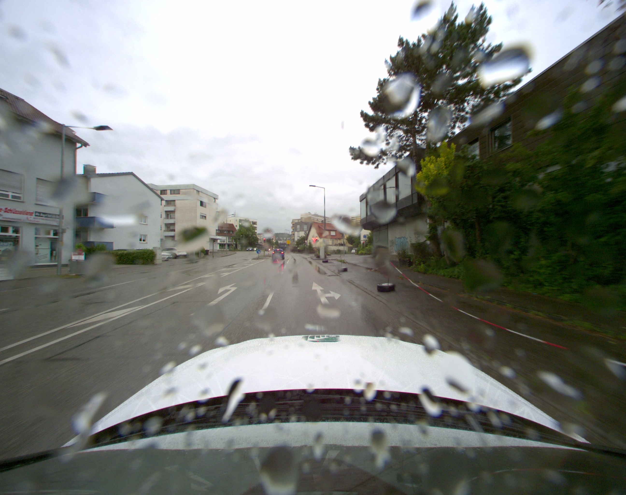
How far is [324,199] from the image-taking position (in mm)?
30433

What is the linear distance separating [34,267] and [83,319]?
16.9m

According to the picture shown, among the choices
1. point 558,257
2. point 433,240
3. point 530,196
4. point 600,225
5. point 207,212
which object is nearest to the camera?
point 600,225

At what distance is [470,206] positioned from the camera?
7.74m

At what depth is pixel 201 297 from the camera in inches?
281

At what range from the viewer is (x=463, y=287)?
289 inches

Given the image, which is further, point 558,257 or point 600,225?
point 558,257

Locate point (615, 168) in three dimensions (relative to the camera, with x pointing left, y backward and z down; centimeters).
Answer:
(-638, -502, -163)

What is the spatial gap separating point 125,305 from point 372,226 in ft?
71.7

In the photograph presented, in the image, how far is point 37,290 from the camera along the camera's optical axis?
28.2 ft

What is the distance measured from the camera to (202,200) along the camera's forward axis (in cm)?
5370

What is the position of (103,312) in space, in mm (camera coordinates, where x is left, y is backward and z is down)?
(5034, -5512, 1542)

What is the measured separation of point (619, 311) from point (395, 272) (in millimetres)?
7630

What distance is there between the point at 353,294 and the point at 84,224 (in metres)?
32.0

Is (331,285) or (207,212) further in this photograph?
(207,212)

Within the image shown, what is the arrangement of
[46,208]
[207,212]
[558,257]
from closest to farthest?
[558,257] → [46,208] → [207,212]

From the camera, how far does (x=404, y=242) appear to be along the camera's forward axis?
19426 millimetres

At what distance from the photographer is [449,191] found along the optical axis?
8278 mm

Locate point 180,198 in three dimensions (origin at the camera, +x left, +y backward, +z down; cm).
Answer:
(3023, -5152, -1027)

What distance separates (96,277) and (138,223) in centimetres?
2436

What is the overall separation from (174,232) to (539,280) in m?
58.8

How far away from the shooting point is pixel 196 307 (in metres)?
6.07

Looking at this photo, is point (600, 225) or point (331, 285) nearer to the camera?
point (600, 225)
